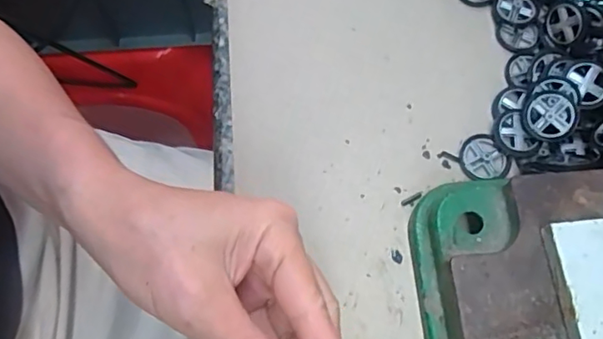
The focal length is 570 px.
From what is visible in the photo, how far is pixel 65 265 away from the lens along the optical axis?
0.426 meters

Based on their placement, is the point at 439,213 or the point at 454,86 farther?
the point at 454,86

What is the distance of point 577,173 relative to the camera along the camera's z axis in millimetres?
266

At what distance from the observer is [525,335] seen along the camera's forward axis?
0.796ft

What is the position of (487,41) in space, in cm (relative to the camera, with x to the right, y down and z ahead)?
(11.3, -7.8, 33.6)

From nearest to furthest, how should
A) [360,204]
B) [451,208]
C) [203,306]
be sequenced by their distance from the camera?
1. [203,306]
2. [451,208]
3. [360,204]

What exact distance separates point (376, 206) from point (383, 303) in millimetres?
50

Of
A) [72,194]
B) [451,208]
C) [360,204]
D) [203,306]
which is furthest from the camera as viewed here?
[360,204]

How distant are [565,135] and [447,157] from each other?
6.3 centimetres

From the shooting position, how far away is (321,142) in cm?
31.4

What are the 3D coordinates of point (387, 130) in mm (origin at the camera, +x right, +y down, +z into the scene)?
(49, -23, 319)

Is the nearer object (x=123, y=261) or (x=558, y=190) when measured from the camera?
(x=123, y=261)

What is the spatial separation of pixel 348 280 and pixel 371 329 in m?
0.026

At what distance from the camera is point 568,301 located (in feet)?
0.782

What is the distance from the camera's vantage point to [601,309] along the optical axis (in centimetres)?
23.4

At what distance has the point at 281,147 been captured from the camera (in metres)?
0.316

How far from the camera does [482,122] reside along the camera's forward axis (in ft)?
1.037

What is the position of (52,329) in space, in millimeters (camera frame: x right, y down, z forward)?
(-173, 110, 410)

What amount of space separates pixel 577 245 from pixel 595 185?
0.037 m

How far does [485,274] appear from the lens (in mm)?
252

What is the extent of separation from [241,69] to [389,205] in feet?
0.385

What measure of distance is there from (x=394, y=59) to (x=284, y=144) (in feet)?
0.278

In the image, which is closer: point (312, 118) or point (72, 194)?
point (72, 194)
